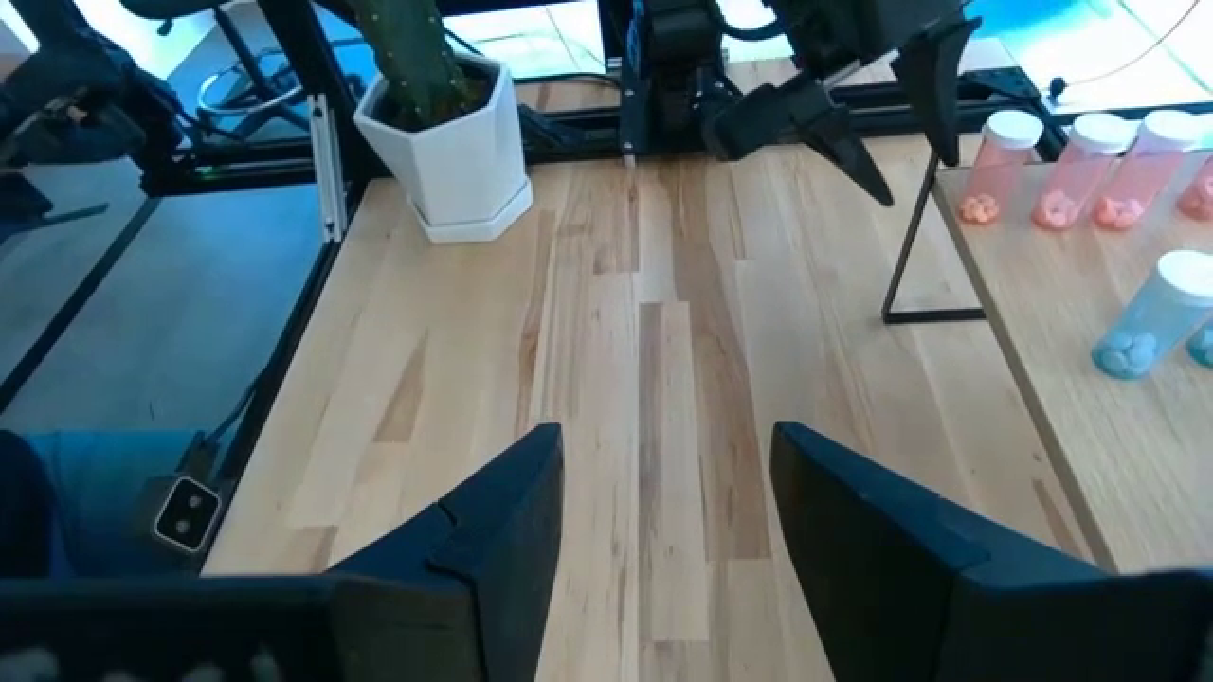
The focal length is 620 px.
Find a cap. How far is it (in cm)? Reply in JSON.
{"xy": [1013, 129], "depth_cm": 32.8}
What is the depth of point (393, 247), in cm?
63.6
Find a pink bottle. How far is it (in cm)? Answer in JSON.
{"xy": [1168, 135], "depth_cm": 30.4}
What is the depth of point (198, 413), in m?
1.55
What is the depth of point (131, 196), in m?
2.22
